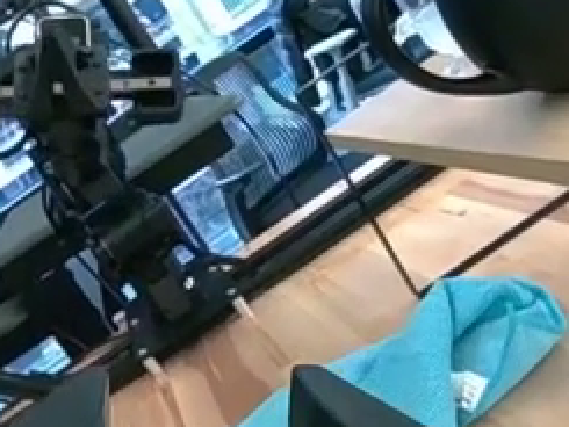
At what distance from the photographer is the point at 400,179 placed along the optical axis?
0.849 metres

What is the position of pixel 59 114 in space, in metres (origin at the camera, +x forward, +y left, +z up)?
(0.607, 0.186, 0.082)

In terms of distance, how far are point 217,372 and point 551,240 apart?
0.291 meters

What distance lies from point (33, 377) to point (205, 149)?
473mm

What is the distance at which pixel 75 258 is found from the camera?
1.107m

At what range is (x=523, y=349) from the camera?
18.16 inches

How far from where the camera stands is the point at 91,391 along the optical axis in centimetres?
9.0

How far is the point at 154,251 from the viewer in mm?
767

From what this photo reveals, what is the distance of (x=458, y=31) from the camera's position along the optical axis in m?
0.353

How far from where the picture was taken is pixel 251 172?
284.4 cm

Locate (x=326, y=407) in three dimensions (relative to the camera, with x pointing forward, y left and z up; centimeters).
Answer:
(9.2, -0.5, -2.3)

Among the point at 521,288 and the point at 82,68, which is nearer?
the point at 521,288

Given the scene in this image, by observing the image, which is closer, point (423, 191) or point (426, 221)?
point (426, 221)

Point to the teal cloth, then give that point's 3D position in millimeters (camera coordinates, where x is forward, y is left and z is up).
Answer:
[407, 379], at (461, -70, -99)

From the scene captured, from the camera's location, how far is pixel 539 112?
1.153 ft

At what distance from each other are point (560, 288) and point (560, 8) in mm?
247

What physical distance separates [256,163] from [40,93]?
7.443 ft
